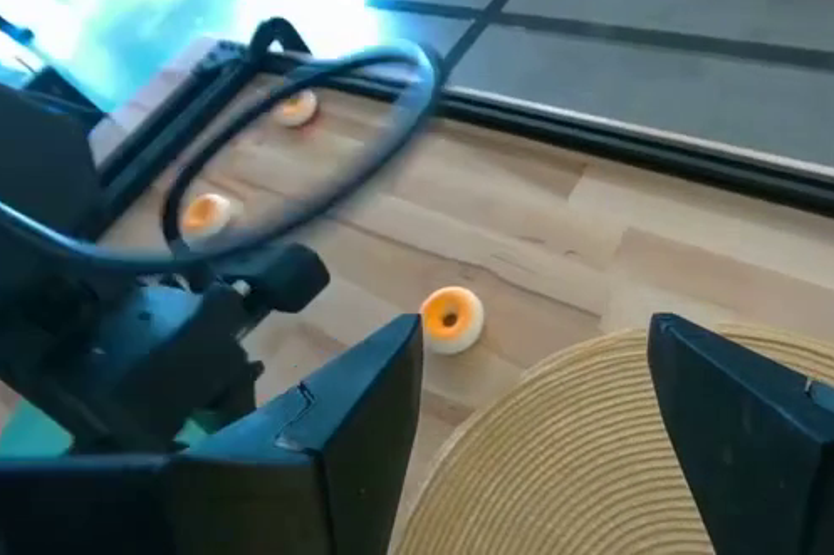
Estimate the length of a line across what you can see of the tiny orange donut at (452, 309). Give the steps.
Real span ≈ 4.8 cm
Edges: (448, 287), (458, 353)
Apparent span = √((458 - 448)² + (353 - 287)²) = 67 px
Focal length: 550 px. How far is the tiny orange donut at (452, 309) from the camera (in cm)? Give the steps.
Distance from the camera = focal length · real span / apparent span = 550 · 4.8 / 67 = 39.4 cm
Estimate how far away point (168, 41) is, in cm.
278.6
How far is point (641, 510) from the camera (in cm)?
30.0
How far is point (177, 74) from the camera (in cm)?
70.4
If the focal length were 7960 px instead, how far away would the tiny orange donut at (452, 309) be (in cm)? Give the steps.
Distance from the camera = focal length · real span / apparent span = 7960 · 4.8 / 67 = 570.3 cm
